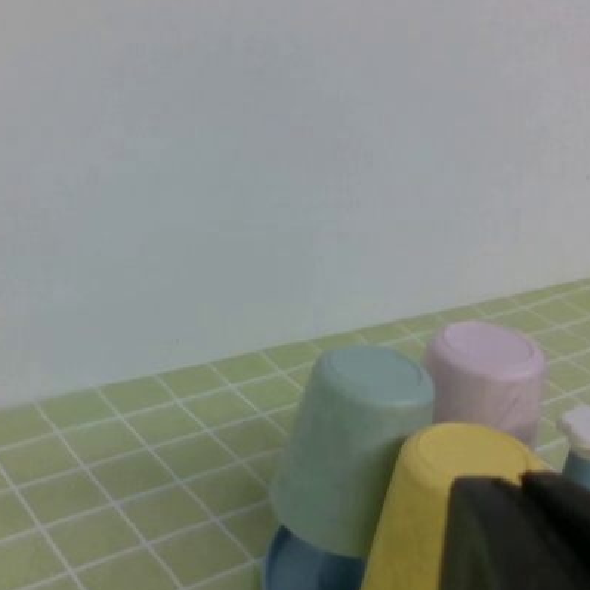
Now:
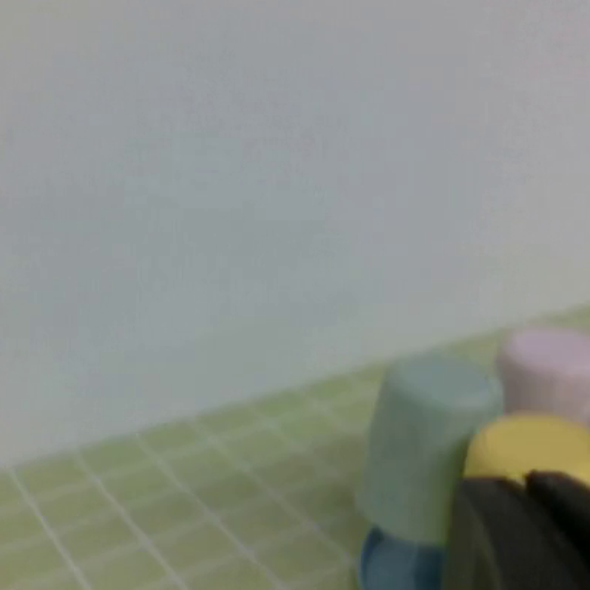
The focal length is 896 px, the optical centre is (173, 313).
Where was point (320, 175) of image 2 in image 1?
[250, 146]
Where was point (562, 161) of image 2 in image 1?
[489, 154]
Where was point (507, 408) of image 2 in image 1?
[437, 411]
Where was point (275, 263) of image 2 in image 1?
[197, 236]
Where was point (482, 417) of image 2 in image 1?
[413, 420]
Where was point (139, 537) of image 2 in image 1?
[34, 521]
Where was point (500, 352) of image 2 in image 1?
[431, 348]
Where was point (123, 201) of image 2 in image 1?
[39, 156]
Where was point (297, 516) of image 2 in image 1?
[203, 505]
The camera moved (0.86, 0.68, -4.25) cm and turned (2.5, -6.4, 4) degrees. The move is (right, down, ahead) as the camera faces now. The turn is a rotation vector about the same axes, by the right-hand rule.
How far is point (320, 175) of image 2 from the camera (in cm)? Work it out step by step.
Match in image 1: (250, 146)
Lens distortion: small
Without the rotation = (250, 146) rotated by (-2.5, 6.4, -4) degrees = (341, 175)
Shift in x = 341 - 320 = 21 px
Pixels from centre = 341 - 173 = 168 px
Depth = (focal length · move right - pixels from centre · move ahead) / shift = (896 · 0.86 - 168 · (-4.25)) / 21 = (770.56 - (-714)) / 21 = 1484.56 / 21 = 70.7 cm
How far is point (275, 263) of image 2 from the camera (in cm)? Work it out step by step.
Match in image 1: (197, 236)
Lens distortion: small
Without the rotation = (197, 236) rotated by (-2.5, 6.4, -4) degrees = (293, 270)
Shift in x = 293 - 275 = 18 px
Pixels from centre = 293 - 173 = 120 px
Depth = (focal length · move right - pixels from centre · move ahead) / shift = (896 · 0.86 - 120 · (-4.25)) / 18 = (770.56 - (-510)) / 18 = 1280.56 / 18 = 71.1 cm
